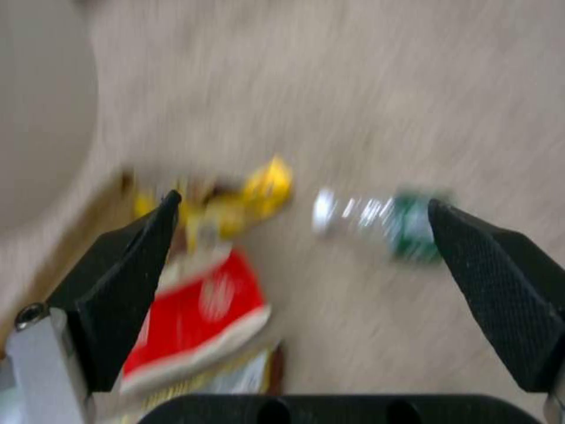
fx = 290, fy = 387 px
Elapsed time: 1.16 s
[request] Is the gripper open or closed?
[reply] The gripper is open.
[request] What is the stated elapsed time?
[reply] 1.16 s
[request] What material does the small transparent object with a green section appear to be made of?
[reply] Clear plastic
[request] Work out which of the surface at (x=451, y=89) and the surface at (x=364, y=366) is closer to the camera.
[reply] Looking at the surface at (x=451, y=89) and the surface at (x=364, y=366), what sits nearer the lens is the surface at (x=364, y=366).
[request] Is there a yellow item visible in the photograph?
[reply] Yes
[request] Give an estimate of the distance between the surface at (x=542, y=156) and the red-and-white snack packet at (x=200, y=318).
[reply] Going straight from the surface at (x=542, y=156) to the red-and-white snack packet at (x=200, y=318) covers 15.6 inches.
